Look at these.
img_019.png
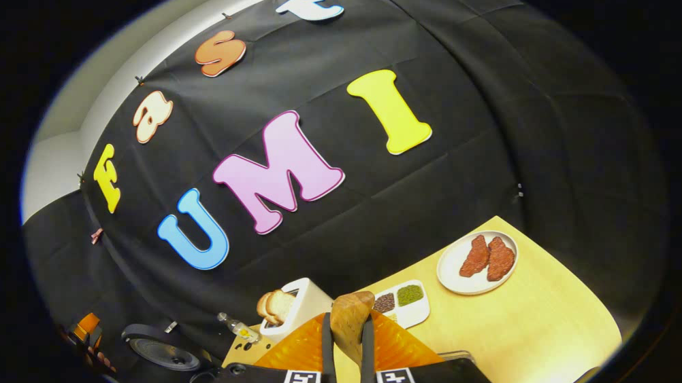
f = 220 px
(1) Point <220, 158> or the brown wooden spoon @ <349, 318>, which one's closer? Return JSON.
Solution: {"answer": "brown wooden spoon @ <349, 318>"}
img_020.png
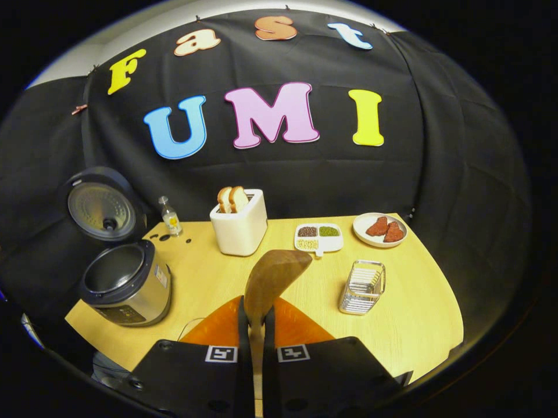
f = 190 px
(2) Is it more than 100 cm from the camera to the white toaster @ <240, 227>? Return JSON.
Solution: {"answer": false}
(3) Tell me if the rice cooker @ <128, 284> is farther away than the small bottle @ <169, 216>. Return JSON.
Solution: {"answer": false}
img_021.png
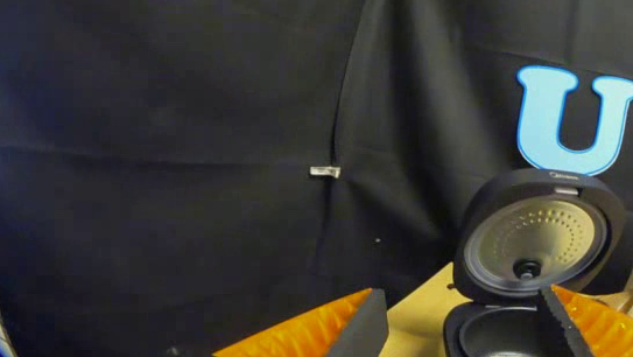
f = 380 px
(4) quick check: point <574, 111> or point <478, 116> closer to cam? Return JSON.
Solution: {"answer": "point <574, 111>"}
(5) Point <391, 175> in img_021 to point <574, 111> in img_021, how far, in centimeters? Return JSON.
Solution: {"answer_cm": 56.6}
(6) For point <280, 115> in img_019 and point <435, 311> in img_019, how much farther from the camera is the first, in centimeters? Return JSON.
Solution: {"answer_cm": 24.9}
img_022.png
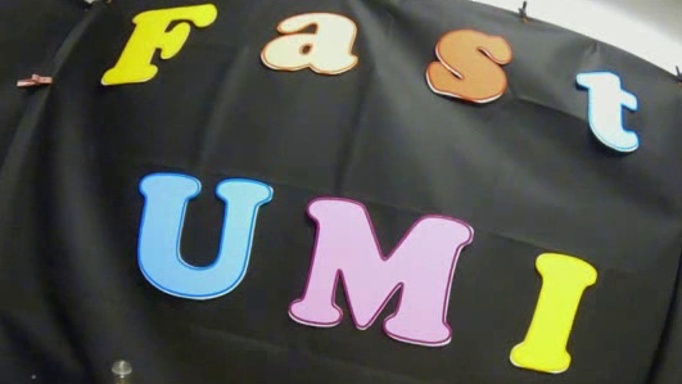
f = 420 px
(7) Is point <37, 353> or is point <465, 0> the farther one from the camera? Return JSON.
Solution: {"answer": "point <465, 0>"}
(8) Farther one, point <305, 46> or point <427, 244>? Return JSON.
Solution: {"answer": "point <305, 46>"}
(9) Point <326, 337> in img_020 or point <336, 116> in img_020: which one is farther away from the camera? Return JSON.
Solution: {"answer": "point <336, 116> in img_020"}
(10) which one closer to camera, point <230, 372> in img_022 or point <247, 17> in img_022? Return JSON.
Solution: {"answer": "point <230, 372> in img_022"}
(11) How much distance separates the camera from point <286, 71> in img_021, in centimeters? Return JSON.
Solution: {"answer_cm": 91.4}
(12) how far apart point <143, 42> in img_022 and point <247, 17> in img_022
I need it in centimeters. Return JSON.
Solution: {"answer_cm": 28.3}
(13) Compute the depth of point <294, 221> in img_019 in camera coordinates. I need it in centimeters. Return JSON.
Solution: {"answer_cm": 68.9}
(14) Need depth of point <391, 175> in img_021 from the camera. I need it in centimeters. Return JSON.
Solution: {"answer_cm": 109.7}
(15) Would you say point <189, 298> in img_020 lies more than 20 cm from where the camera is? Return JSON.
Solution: {"answer": true}
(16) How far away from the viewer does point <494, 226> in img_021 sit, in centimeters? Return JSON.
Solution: {"answer_cm": 43.5}
